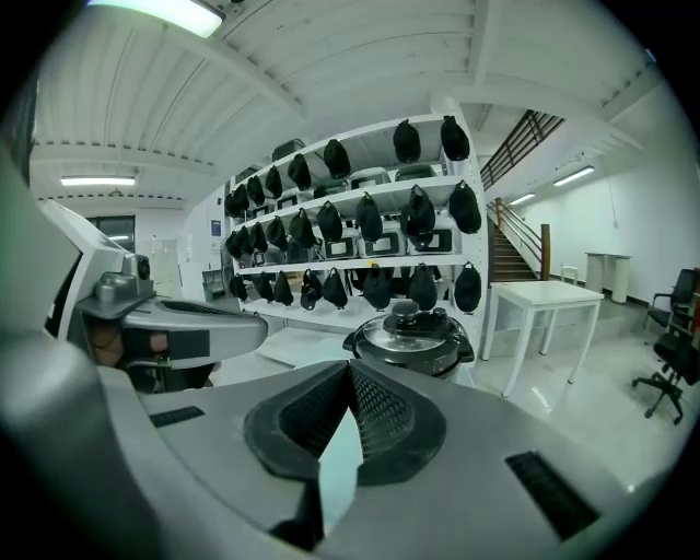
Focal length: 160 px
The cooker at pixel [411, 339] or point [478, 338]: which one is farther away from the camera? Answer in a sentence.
Depth comparison of the cooker at pixel [411, 339] and point [478, 338]: the farther is point [478, 338].
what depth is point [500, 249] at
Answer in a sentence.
In camera coordinates, point [500, 249] has a depth of 294.2 cm.
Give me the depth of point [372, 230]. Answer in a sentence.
The depth at point [372, 230] is 87.5 cm.
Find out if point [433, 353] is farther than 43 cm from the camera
No.
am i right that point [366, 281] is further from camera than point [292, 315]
No.
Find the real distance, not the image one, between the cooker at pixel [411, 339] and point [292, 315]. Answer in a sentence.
The distance from the cooker at pixel [411, 339] to point [292, 315] is 113.8 cm.
